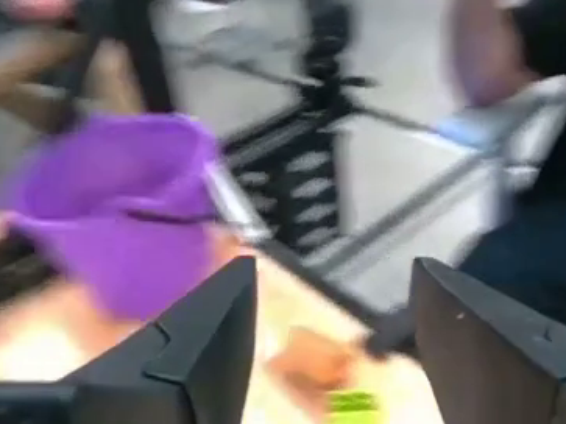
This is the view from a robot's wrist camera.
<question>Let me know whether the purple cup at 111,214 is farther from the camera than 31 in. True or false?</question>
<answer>false</answer>
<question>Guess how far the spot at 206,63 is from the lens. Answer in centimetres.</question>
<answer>346.6</answer>
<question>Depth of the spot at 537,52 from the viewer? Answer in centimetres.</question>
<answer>65.0</answer>
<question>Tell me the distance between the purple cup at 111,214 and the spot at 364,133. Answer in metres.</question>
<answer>2.174</answer>
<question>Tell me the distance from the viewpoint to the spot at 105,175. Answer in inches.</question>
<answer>18.5</answer>
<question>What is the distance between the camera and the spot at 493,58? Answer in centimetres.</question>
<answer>64.9</answer>
